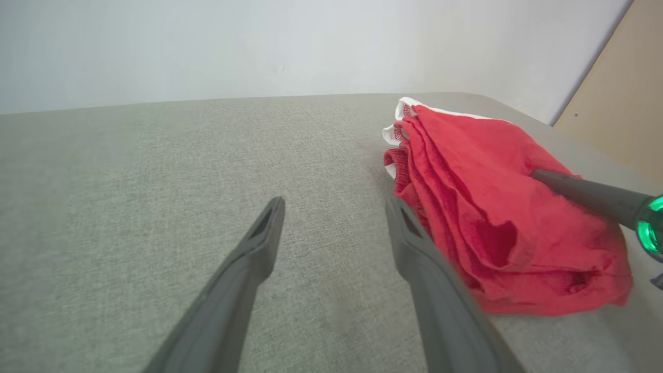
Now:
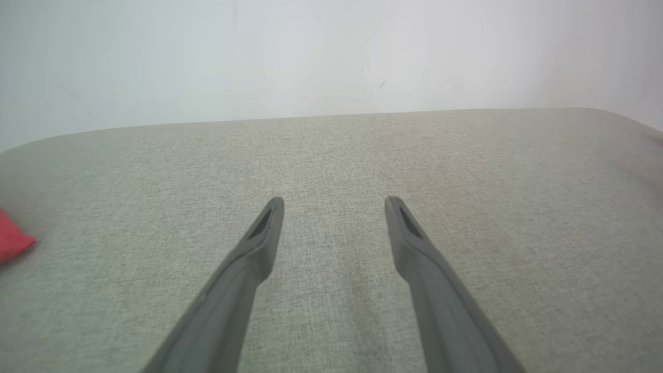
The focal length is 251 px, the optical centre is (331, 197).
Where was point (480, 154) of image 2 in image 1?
[342, 134]
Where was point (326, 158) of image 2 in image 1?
[176, 143]
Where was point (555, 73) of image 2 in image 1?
[436, 64]
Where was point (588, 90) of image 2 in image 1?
[466, 79]
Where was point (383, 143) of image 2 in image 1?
[247, 126]
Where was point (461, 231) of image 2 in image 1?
[297, 206]
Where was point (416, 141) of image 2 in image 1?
[283, 124]
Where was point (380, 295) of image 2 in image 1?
[193, 276]
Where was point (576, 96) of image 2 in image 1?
[457, 84]
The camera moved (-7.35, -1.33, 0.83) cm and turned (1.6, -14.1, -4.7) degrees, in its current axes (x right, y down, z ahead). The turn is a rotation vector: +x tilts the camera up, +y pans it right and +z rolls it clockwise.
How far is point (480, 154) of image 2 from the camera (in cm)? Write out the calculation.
Same point in image 1: (342, 134)
Lens distortion: small
Corrected for the turn = (342, 134) rotated by (-1.6, 14.1, 4.7) degrees = (411, 143)
Shift in x = 411 - 480 = -69 px
Pixels from centre = 411 - 331 = 80 px
Depth = (focal length * move right - pixels from centre * move ahead) / shift = (251 * (-7.35) - 80 * 0.83) / (-69) = (-1844.85 - 66.4) / (-69) = -1911.25 / (-69) = 27.7 cm
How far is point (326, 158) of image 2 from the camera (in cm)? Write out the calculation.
Same point in image 1: (176, 143)
Lens distortion: small
Corrected for the turn = (176, 143) rotated by (-1.6, 14.1, 4.7) degrees = (256, 147)
Shift in x = 256 - 326 = -70 px
Pixels from centre = 256 - 331 = -75 px
Depth = (focal length * move right - pixels from centre * move ahead) / shift = (251 * (-7.35) - (-75) * 0.83) / (-70) = (-1844.85 - (-62.25)) / (-70) = -1782.6 / (-70) = 25.5 cm
